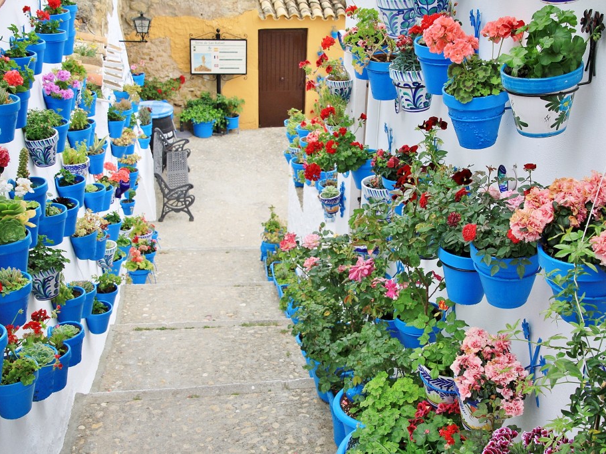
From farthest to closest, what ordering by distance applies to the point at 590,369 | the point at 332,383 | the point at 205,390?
the point at 205,390, the point at 332,383, the point at 590,369

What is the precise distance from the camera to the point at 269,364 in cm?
562

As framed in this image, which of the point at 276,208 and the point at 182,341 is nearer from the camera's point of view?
the point at 182,341

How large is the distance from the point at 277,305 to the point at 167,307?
1264 mm

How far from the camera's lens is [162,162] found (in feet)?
43.7

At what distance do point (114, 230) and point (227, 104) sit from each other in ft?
25.1

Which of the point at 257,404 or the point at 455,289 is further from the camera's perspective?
the point at 257,404

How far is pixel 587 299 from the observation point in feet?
6.86

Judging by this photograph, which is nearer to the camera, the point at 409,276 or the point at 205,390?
the point at 409,276

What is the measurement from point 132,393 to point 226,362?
953mm

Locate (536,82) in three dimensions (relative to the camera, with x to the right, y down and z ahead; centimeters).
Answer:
(81, -50, 226)

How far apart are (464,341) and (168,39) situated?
42.7ft

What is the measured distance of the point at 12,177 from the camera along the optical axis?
418cm

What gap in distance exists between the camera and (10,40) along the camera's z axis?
4.43 m

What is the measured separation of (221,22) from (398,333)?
38.9 feet

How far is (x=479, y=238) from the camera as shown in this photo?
246cm

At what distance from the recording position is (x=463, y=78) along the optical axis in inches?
105

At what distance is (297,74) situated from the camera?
1492 centimetres

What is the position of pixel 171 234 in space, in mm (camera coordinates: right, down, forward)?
(-2230, 124, 11245)

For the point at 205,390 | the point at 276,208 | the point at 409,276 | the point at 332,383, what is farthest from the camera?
the point at 276,208

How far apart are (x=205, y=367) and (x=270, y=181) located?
758 centimetres

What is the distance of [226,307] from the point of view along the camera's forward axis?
7436mm

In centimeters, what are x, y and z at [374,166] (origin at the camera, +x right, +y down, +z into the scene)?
(45, -38, 416)
